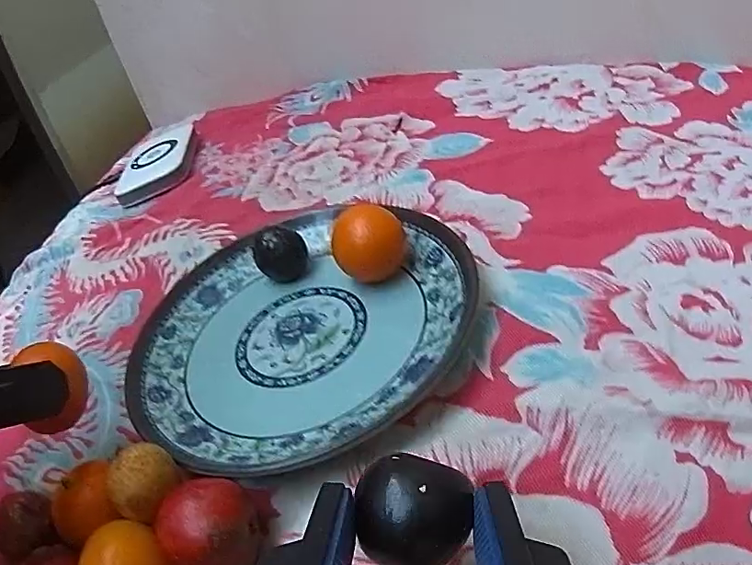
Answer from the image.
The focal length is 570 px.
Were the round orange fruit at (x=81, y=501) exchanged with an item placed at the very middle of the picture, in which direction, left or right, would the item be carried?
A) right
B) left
B
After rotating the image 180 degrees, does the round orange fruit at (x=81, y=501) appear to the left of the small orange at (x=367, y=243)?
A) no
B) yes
A
